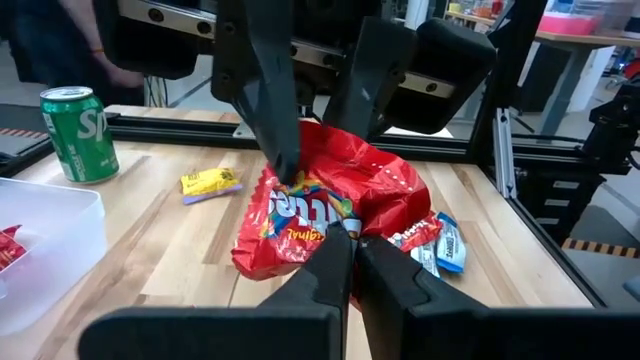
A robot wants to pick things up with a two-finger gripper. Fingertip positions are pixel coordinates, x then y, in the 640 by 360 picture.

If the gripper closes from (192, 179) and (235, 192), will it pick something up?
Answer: No

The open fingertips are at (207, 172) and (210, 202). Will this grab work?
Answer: Yes

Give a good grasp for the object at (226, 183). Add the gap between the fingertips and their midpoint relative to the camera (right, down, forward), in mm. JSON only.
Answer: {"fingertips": [[178, 189], [241, 180]], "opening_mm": 87, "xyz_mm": [-161, 2, 464]}

